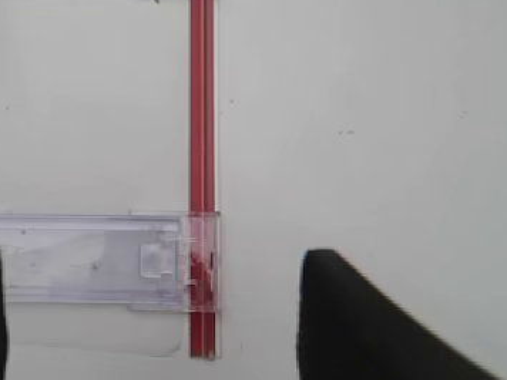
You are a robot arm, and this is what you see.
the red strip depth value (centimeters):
29
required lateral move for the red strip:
right
